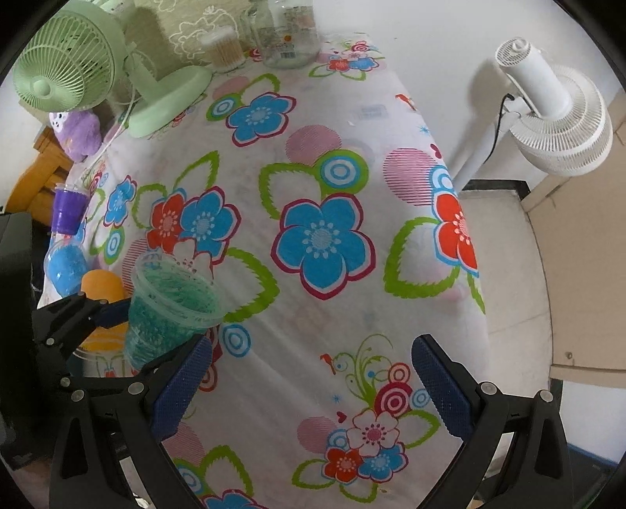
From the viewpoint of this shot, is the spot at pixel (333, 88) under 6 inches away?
no

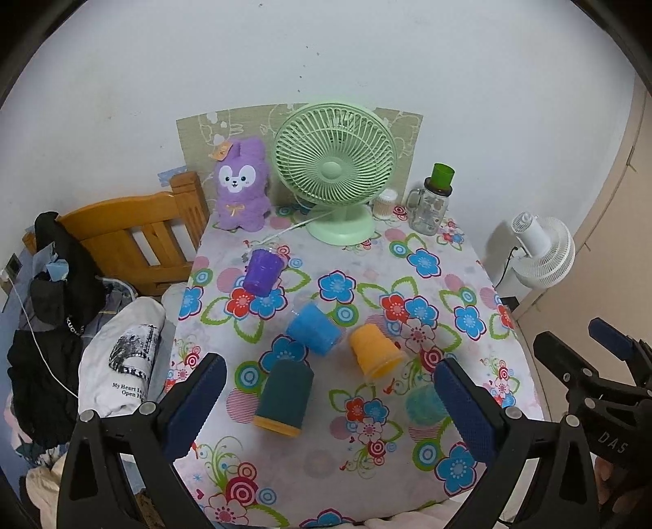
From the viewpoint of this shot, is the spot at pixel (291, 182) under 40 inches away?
yes

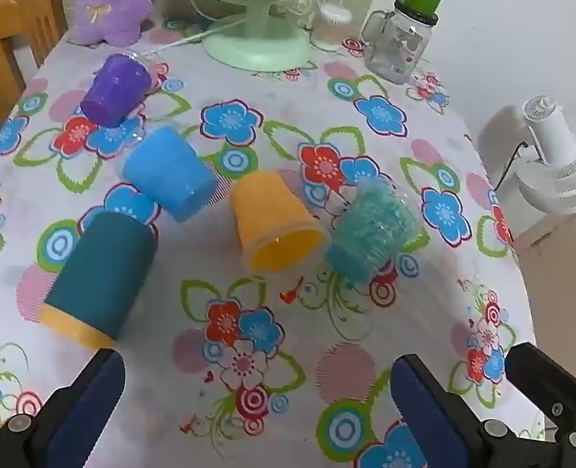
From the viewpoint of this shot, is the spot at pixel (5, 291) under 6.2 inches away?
no

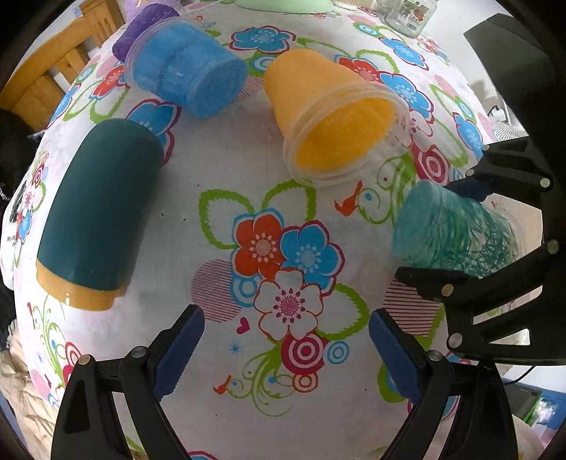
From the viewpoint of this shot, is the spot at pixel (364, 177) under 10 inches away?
yes

